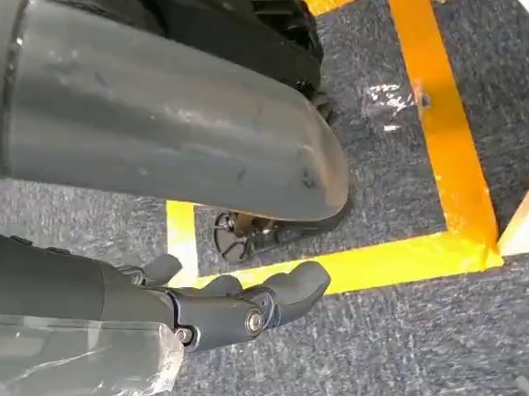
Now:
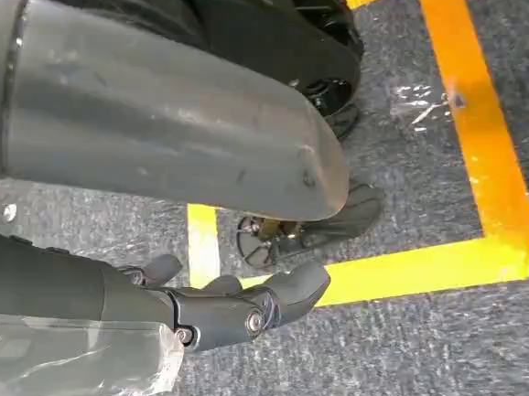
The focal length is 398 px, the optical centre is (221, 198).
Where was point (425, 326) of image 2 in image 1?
[392, 317]
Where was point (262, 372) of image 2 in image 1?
[238, 364]
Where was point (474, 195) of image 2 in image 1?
[438, 191]
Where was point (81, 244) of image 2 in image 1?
[60, 242]
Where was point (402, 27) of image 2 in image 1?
[373, 30]
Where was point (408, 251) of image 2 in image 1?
[377, 246]
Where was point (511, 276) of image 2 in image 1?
[471, 268]
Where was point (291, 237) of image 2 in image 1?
[265, 232]
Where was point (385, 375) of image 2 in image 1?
[355, 364]
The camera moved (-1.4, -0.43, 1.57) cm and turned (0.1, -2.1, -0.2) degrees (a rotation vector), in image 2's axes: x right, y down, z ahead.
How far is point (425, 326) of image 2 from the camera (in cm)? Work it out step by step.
In image 1: (392, 317)
Lens distortion: small
Without the rotation = (392, 317) rotated by (-0.1, 2.1, 0.2) degrees = (409, 320)
Parallax in x = 409 - 425 = -16 px
Pixels from centre = 409 - 221 = 188 px
Depth = (focal length * move right - pixels from centre * move ahead) / parallax = (398 * (-1.4) - 188 * 1.57) / (-16) = (-557.2 - 295.16) / (-16) = -852.36 / (-16) = 53.3 cm
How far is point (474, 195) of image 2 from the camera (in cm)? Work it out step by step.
In image 1: (438, 191)
Lens distortion: small
Without the rotation = (438, 191) rotated by (-0.1, 2.1, 0.2) degrees = (457, 192)
Parallax in x = 457 - 474 = -17 px
Pixels from centre = 457 - 221 = 236 px
Depth = (focal length * move right - pixels from centre * move ahead) / parallax = (398 * (-1.4) - 236 * 1.57) / (-17) = (-557.2 - 370.52) / (-17) = -927.72 / (-17) = 54.6 cm
